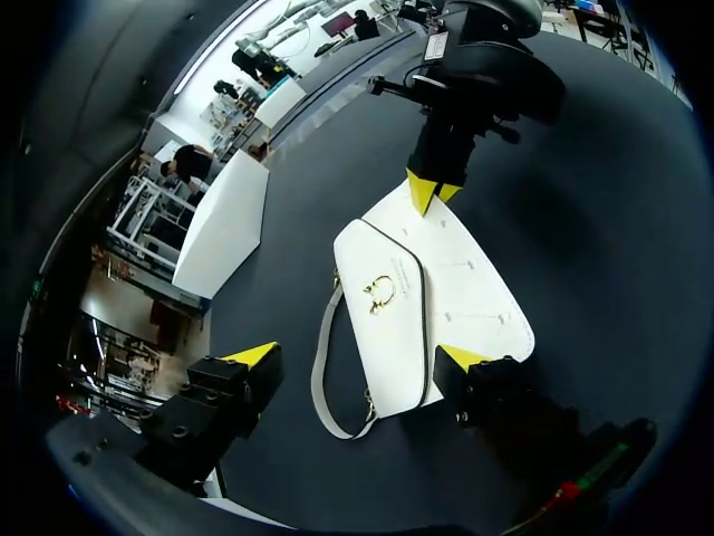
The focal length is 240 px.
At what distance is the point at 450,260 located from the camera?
0.17 m

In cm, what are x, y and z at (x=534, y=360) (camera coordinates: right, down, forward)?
(14.6, 7.7, 14.1)

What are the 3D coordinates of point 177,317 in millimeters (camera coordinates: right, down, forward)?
(-3348, 964, 3424)

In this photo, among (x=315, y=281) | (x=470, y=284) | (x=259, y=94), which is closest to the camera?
(x=470, y=284)

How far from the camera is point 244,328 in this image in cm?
42.9

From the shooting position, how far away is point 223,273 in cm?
56.4

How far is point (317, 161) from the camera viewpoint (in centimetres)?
53.0

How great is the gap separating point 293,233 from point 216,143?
5633 millimetres

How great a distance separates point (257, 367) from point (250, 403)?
16 millimetres

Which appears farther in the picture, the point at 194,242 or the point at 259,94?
the point at 259,94

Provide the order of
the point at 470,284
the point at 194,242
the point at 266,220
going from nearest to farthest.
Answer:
the point at 470,284, the point at 194,242, the point at 266,220

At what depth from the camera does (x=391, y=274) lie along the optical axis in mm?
197

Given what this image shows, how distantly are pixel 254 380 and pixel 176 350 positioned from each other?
15.441ft

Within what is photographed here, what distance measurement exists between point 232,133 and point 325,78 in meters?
4.50

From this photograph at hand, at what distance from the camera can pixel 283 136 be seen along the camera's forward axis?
3.193 feet

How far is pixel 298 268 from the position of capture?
0.39 m

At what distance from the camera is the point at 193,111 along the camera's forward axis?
11.440 feet

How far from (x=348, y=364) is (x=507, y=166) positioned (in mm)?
298

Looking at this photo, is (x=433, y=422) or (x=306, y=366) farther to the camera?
(x=306, y=366)

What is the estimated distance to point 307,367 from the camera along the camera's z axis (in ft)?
0.95

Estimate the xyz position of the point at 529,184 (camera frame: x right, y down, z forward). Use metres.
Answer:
(0.188, -0.089, 0.196)

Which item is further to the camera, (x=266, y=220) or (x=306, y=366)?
(x=266, y=220)

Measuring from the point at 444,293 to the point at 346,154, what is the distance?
15.51 inches
